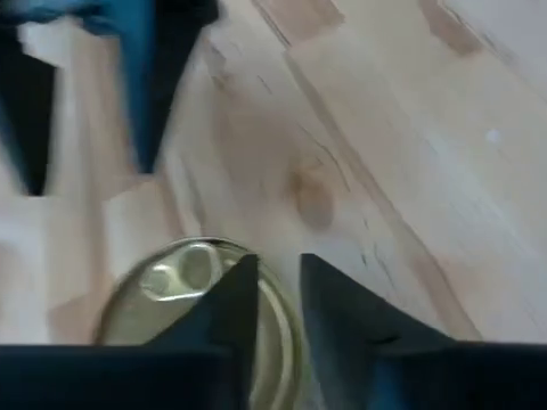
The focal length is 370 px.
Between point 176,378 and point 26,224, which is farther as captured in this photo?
point 26,224

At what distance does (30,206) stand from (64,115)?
2.85 inches

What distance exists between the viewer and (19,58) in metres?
0.16

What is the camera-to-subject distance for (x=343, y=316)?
0.233 feet

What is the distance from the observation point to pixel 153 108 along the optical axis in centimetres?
13.9

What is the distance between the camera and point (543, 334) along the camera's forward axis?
0.14m

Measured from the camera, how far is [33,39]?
0.31 m

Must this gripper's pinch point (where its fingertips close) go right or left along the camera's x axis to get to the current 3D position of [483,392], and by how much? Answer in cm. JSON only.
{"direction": "right", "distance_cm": 1.8}

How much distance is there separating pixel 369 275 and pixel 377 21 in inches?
5.88

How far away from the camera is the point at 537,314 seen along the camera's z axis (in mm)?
139

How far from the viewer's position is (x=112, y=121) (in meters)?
0.24

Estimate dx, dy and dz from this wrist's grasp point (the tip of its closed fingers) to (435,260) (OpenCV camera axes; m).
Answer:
(0.063, 0.002, 0.045)

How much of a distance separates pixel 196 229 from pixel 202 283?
2.9cm

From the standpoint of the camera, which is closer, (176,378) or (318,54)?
(176,378)

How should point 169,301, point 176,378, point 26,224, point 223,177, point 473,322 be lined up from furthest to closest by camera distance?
1. point 26,224
2. point 223,177
3. point 169,301
4. point 473,322
5. point 176,378

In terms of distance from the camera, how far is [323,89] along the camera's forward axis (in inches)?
8.14

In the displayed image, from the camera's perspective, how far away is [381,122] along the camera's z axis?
18.9 centimetres

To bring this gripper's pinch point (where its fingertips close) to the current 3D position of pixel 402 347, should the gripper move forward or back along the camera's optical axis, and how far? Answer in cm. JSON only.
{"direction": "back", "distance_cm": 5.2}

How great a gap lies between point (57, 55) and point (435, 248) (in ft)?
1.03

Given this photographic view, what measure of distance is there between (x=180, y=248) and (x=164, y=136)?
0.209 ft

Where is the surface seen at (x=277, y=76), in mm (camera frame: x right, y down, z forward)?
(2, -76, 219)

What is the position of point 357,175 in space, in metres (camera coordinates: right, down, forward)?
(0.040, -0.014, 0.179)

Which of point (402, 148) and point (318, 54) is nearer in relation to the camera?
point (402, 148)

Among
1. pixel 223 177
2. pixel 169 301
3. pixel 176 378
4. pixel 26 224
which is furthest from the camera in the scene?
pixel 26 224

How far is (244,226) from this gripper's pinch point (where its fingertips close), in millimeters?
76

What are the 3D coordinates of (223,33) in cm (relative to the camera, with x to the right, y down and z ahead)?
(-3.4, -11.6, 24.8)

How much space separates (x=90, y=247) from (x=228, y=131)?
102 millimetres
